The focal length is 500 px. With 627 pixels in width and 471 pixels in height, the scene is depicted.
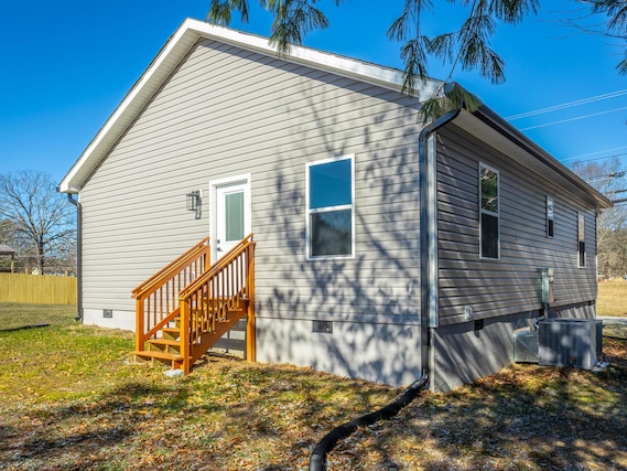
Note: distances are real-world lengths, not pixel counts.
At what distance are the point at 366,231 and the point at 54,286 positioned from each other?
20.6 m

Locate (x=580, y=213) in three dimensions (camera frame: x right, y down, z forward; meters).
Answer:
(6.57, -0.54, 12.23)

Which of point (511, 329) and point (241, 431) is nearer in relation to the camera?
point (241, 431)

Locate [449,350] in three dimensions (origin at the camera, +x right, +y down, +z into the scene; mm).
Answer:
(1662, 1405, 6096)

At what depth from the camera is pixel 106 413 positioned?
192 inches

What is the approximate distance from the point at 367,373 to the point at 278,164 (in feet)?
10.3

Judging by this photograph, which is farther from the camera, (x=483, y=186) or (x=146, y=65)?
(x=146, y=65)

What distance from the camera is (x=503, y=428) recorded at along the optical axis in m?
4.70

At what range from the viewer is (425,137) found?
5.77 m

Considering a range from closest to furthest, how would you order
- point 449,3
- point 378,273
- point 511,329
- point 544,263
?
point 449,3 < point 378,273 < point 511,329 < point 544,263

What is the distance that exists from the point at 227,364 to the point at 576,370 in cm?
481

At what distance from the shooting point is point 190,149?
28.3 ft

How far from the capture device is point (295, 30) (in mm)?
4255

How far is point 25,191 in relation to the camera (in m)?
36.4

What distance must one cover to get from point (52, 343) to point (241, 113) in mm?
5109

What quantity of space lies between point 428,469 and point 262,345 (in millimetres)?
3845

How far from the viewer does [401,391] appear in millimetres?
5662

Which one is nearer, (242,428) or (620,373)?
(242,428)

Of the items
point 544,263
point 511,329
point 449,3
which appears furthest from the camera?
point 544,263

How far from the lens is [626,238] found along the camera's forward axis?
36.2 metres

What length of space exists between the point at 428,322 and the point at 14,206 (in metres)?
38.6

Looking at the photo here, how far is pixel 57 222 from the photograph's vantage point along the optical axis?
36731mm

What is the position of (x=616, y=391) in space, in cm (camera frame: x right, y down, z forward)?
(372, 191, 609)
